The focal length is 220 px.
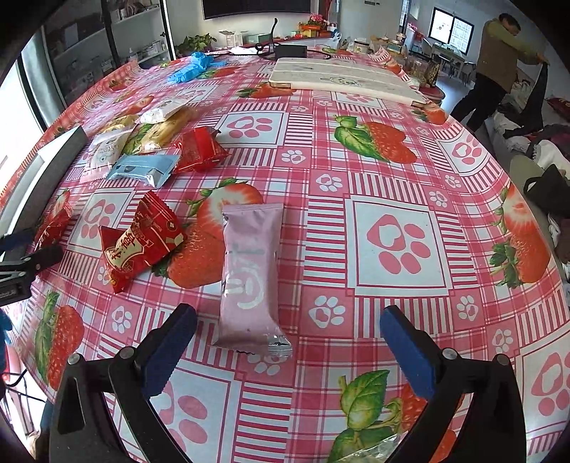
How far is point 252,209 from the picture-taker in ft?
0.450

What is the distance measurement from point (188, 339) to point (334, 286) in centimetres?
8.4

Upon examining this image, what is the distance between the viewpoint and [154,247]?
0.115 metres

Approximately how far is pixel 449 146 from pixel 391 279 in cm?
21.0

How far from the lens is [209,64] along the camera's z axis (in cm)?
35.1

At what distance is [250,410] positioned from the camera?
0.084 m

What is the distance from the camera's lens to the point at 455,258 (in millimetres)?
125

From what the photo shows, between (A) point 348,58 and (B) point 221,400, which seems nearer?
(B) point 221,400

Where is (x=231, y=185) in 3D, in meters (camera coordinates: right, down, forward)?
(-0.042, -0.044, 0.158)

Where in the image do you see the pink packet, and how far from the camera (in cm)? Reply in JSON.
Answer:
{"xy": [249, 278], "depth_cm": 10.8}

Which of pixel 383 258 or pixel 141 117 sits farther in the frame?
pixel 141 117

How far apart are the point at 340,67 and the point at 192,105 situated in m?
0.276

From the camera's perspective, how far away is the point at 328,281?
0.399 feet

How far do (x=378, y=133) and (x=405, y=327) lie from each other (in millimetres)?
198

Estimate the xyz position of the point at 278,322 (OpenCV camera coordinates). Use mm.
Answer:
(-4, 37, 99)

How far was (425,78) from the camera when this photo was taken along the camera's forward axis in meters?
0.875

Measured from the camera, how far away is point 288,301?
0.116 metres

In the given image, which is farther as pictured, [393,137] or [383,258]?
[393,137]

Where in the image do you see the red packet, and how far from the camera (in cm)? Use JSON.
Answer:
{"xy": [141, 240], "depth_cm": 10.9}
